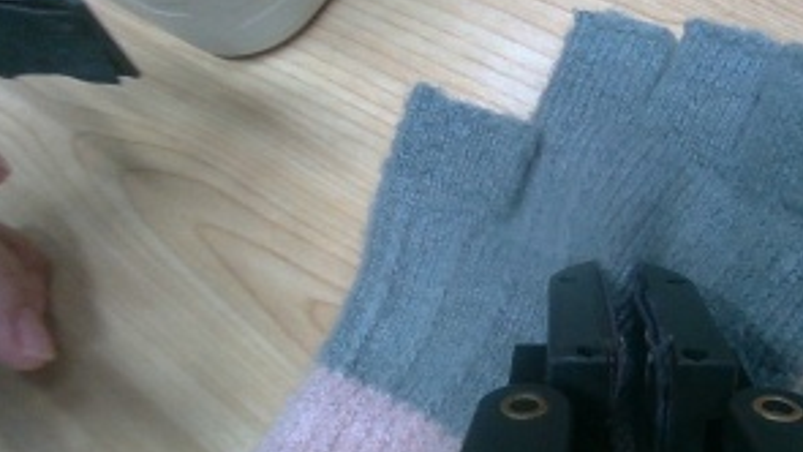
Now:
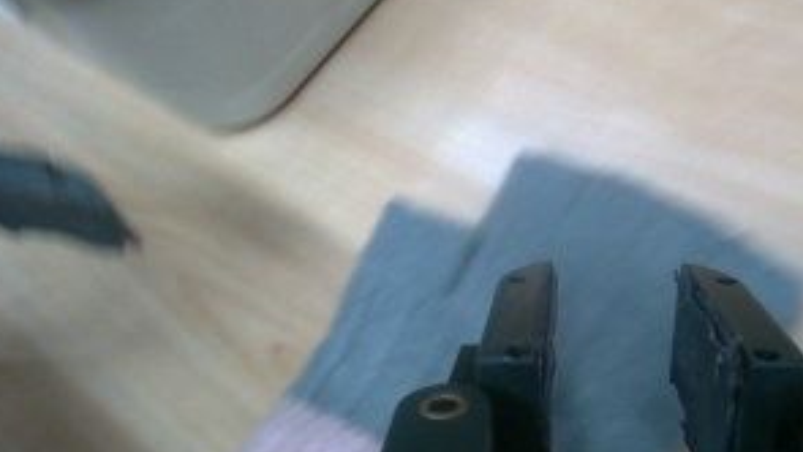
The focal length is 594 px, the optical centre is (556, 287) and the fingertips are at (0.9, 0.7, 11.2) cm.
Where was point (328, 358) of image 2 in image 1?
[366, 310]
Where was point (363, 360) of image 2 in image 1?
[408, 315]
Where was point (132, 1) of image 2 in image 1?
out of view
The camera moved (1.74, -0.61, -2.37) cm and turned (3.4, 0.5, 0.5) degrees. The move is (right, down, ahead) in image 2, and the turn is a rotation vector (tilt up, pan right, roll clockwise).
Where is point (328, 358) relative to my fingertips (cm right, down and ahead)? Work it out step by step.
In image 1: (366, 310)
Lens distortion: small
Corrected for the turn = (366, 310) rotated by (-3.4, -0.5, -0.5) degrees = (360, 347)
Parallax in x = 360 − 328 = 32 px
Pixels from centre = 360 − 556 = -196 px
Depth = (focal length × move right − pixels from centre × move ahead) / parallax = (594 × 1.74 − (-196) × (-2.37)) / 32 = (1033.56 − 464.52) / 32 = 569.04 / 32 = 17.8 cm
Right of the camera = (x − centre x) × depth / focal length = (328 − 556) × 17.8 / 594 = -6.8 cm
Down from the camera = (y − centre y) × depth / focal length = (358 − 287) × 17.8 / 594 = 2.1 cm
From the fingertips = (right, down, depth) − fingertips = (-6.8, 2.1, 17.8) − (0.9, 0.7, 11.2) = (-7.7, 1.4, 6.6) cm
Would the fingertips close on that exact spot? no
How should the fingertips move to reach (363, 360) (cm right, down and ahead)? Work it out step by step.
In image 1: (408, 315)
Lens distortion: small
Corrected for the turn = (408, 315) rotated by (-3.4, -0.5, -0.5) degrees = (402, 352)
Parallax in x = 402 − 363 = 39 px
Pixels from centre = 402 − 556 = -154 px
Depth = (focal length × move right − pixels from centre × move ahead) / parallax = (594 × 1.74 − (-154) × (-2.37)) / 39 = (1033.56 − 364.98) / 39 = 668.58 / 39 = 17.1 cm
Right of the camera = (x − centre x) × depth / focal length = (363 − 556) × 17.1 / 594 = -5.6 cm
Down from the camera = (y − centre y) × depth / focal length = (360 − 287) × 17.1 / 594 = 2.1 cm
From the fingertips = (right, down, depth) − fingertips = (-5.6, 2.1, 17.1) − (0.9, 0.7, 11.2) = (-6.5, 1.4, 5.9) cm
Would the fingertips close on that exact spot? no
